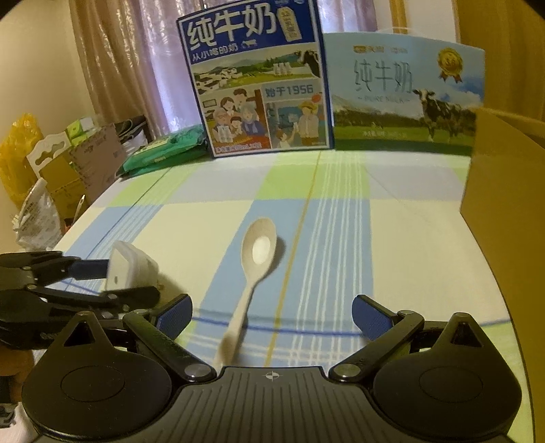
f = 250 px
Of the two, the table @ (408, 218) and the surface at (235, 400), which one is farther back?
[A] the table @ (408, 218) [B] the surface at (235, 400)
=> [A] the table @ (408, 218)
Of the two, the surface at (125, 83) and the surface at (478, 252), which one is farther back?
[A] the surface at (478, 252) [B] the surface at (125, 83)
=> [B] the surface at (125, 83)
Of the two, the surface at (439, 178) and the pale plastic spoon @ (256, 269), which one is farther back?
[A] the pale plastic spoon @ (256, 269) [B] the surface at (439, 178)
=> [B] the surface at (439, 178)
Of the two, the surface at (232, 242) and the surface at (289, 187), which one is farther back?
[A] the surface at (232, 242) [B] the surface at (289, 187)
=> [B] the surface at (289, 187)
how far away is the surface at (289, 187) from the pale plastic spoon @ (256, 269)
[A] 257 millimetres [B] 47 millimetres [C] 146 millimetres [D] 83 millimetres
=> [C] 146 millimetres
